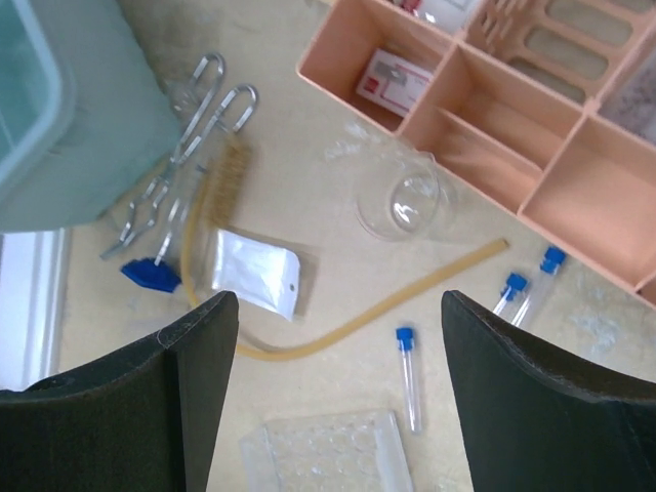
Q: I want to know how far the surface at (304,218) is from the camera. (Unit: inches)
A: 15.3 inches
Q: Seen from the camera, which is farther off, the surface at (402,452) or the surface at (634,252)?
A: the surface at (402,452)
Q: Depth-wise, which is further back, the surface at (292,439) or the surface at (434,59)?
A: the surface at (292,439)
Q: the depth at the surface at (51,253) in inches?
A: 19.9 inches
Q: Estimate the camera's range to the surface at (422,457). (Unit: inches)
A: 13.7 inches
Q: dist the surface at (51,253) to the surface at (422,457) in inches?
A: 17.5 inches
